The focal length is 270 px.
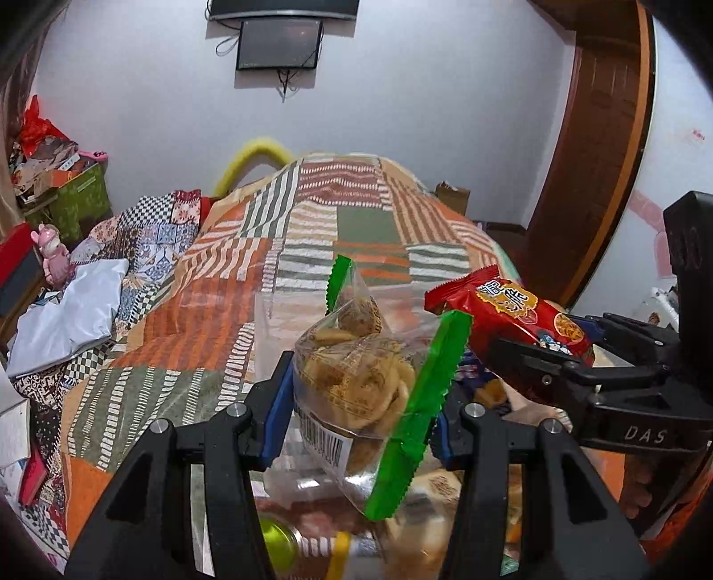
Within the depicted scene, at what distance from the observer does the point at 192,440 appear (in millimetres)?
62

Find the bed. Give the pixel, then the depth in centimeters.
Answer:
[312,232], 43.9 centimeters

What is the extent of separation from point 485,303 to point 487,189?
6.657 ft

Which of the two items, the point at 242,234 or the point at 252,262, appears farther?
the point at 242,234

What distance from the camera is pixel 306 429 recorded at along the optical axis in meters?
0.094

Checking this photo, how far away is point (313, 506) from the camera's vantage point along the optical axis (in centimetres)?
14.9

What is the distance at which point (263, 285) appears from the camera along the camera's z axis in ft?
1.153

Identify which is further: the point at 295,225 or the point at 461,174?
the point at 461,174

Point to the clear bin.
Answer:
[285, 312]

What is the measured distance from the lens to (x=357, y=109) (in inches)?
49.18

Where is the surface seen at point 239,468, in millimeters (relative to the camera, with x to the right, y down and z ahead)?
(-29, 45, 53)

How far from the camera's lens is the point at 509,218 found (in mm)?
2048

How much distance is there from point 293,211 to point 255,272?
0.511 ft

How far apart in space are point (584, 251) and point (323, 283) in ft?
6.563

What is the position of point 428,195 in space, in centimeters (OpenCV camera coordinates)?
(19.5, -25.3, 70.5)

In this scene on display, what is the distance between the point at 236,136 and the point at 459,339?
4.966 ft

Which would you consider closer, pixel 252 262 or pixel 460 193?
pixel 252 262

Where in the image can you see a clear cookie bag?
[357, 379]

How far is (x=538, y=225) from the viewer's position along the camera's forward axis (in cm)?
190.1

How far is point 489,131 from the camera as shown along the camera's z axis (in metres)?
1.476
